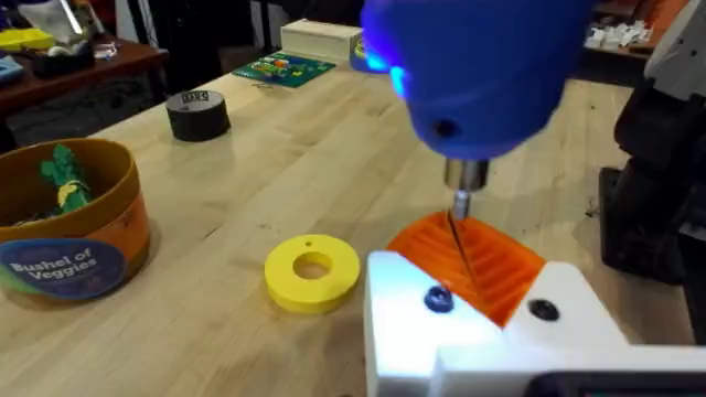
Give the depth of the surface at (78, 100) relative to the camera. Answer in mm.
3128 millimetres
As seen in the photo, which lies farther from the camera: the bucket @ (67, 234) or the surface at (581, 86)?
the surface at (581, 86)
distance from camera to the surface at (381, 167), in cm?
55.2 centimetres
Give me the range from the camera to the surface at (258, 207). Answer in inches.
18.6 inches
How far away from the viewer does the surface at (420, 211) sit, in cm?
47.2 centimetres
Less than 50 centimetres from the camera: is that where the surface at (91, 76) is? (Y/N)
N
